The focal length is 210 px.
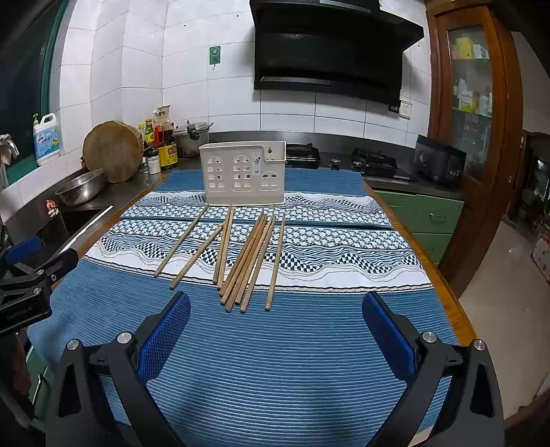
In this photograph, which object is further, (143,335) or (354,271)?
(354,271)

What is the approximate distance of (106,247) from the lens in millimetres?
351

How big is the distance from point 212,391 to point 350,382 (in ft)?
0.463

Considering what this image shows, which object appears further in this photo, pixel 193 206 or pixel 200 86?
pixel 200 86

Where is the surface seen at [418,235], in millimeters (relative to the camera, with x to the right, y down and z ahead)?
(766, 9, 931)

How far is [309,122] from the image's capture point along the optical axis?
115.5cm

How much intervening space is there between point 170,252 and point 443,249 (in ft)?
4.490

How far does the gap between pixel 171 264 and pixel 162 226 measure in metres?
0.134

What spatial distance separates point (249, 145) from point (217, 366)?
0.399 meters

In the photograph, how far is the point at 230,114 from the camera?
1135 millimetres

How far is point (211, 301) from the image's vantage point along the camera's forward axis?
264 mm

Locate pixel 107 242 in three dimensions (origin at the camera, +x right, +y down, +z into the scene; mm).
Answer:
(-376, 19, 369)

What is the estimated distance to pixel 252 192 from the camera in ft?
1.569

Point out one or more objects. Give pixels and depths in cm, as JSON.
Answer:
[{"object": "blue table mat", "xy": [292, 344], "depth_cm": 21.5}, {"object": "cream utensil holder", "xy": [244, 174], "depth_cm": 45.4}, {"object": "gas hob", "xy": [375, 162], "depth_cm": 98.4}]

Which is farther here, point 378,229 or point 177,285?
point 378,229

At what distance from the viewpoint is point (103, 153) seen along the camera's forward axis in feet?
2.286

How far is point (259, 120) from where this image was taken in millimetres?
1158

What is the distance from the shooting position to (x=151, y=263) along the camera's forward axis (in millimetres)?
318
